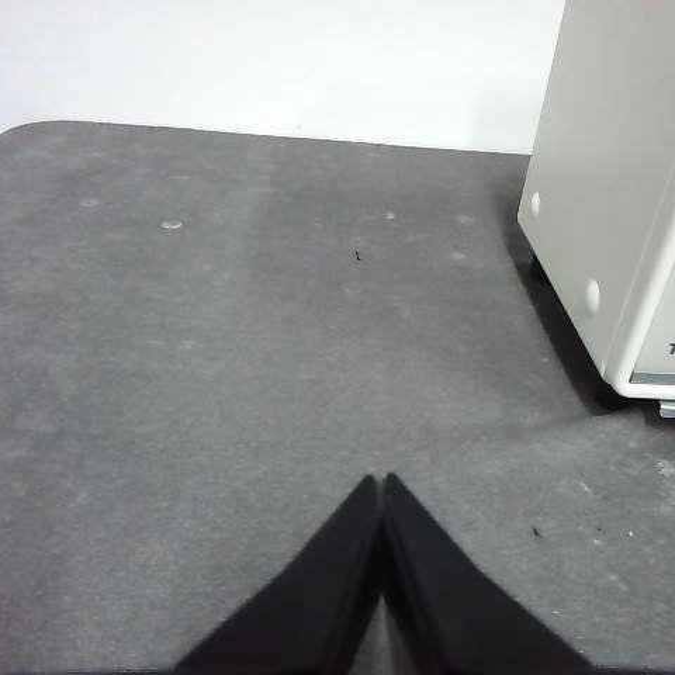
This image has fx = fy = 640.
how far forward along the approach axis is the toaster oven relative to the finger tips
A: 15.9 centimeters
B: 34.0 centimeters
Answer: A
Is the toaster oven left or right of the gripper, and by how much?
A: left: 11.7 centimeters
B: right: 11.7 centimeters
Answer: B
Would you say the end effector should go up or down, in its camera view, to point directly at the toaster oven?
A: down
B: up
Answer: B
